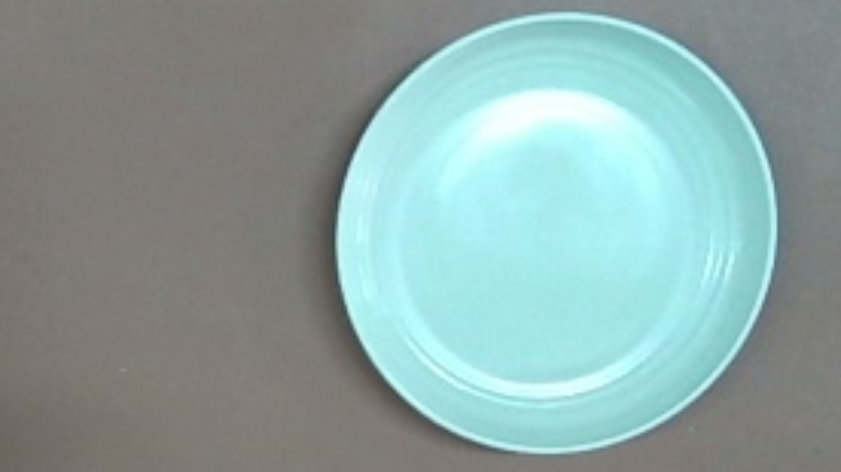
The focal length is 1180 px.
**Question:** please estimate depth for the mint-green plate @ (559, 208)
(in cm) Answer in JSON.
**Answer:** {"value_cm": 54.7}

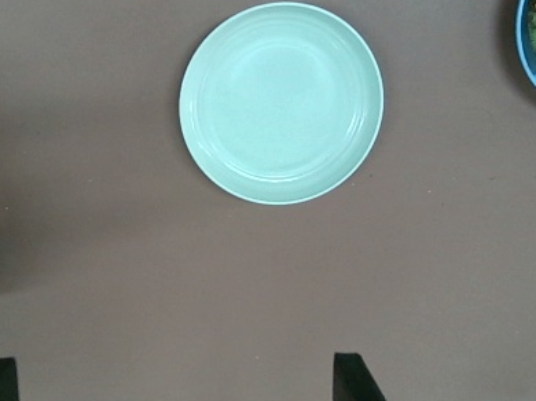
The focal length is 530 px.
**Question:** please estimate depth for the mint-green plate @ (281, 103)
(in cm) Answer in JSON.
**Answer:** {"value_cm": 53.2}

